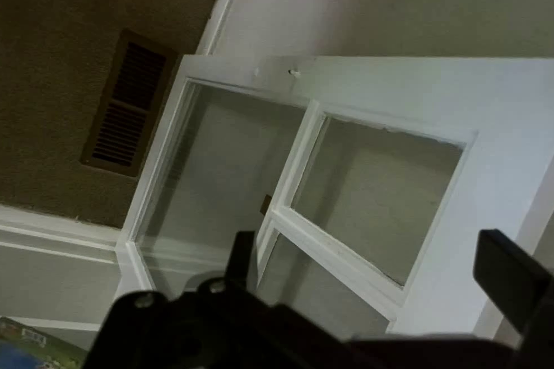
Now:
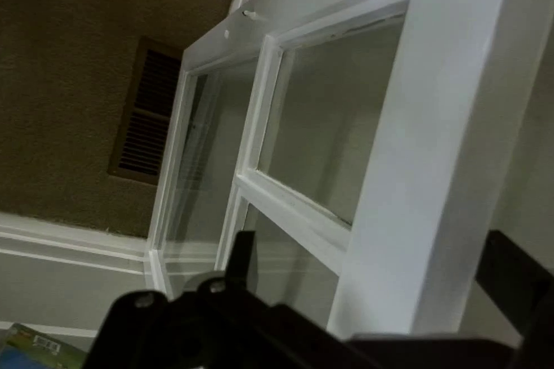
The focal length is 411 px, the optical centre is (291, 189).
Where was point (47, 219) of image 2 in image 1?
[15, 205]
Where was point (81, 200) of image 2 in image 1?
[51, 188]
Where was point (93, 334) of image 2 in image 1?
[82, 329]
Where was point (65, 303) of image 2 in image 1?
[34, 291]
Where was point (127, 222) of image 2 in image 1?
[97, 210]
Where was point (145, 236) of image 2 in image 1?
[117, 226]
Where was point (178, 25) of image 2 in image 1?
[161, 20]
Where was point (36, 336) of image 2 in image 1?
[23, 329]
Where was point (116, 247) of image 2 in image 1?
[86, 236]
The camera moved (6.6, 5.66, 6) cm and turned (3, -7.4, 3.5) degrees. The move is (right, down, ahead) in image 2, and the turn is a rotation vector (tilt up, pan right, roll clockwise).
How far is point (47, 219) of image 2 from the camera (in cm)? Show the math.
Match in image 1: (15, 205)
Lens distortion: small
With the camera's turn undone = (15, 205) rotated by (-3, 7.4, -3.5) degrees = (87, 239)
Shift in x = 87 - 47 = 40 px
Pixels from centre = 87 - 291 = -204 px
Depth = (focal length × move right - pixels from centre × move ahead) / shift = (411 × 6.6 - (-204) × 6) / 40 = (2712.6 - (-1224)) / 40 = 3936.6 / 40 = 98.4 cm
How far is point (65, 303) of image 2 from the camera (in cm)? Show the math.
Match in image 1: (34, 291)
Lens distortion: small
With the camera's turn undone = (34, 291) rotated by (-3, 7.4, -3.5) degrees = (106, 320)
Shift in x = 106 - 65 = 41 px
Pixels from centre = 106 - 291 = -185 px
Depth = (focal length × move right - pixels from centre × move ahead) / shift = (411 × 6.6 - (-185) × 6) / 41 = (2712.6 - (-1110)) / 41 = 3822.6 / 41 = 93.2 cm
